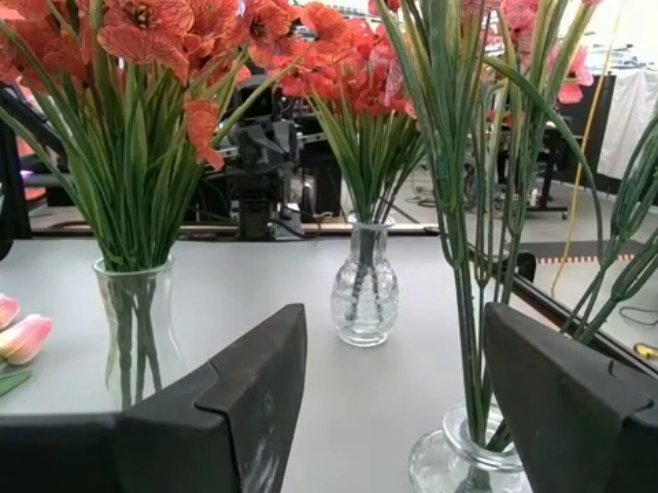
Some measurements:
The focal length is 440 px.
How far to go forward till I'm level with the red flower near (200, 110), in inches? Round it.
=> 5
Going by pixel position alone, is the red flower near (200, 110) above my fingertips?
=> yes
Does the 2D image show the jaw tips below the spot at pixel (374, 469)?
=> no
